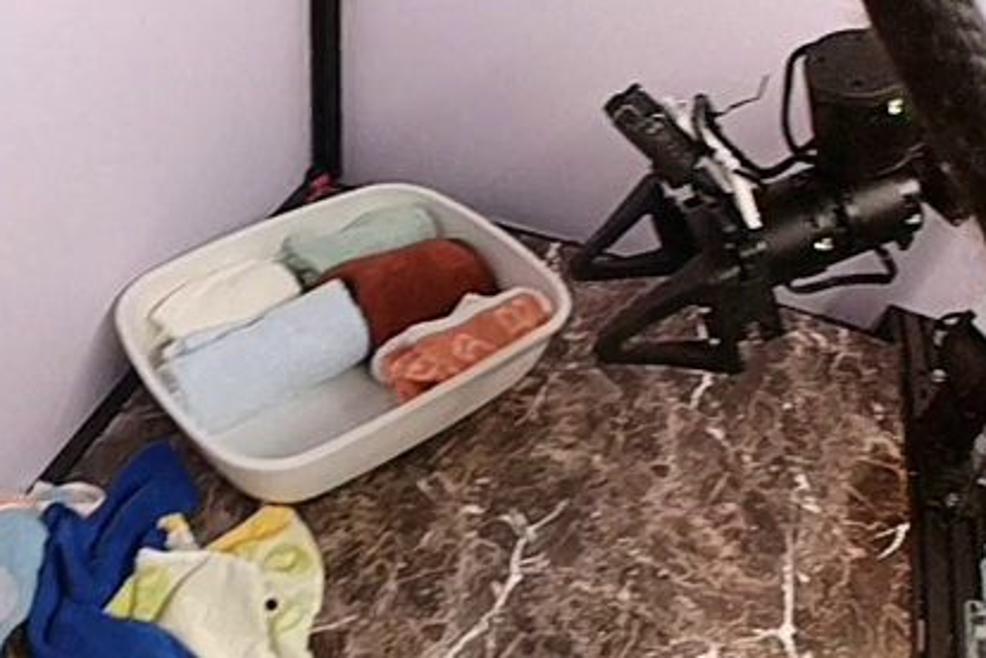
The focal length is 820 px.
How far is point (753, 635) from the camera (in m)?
0.562
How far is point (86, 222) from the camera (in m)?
0.637
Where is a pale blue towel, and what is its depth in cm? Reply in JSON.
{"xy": [253, 368], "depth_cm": 66.7}
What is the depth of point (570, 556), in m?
0.612
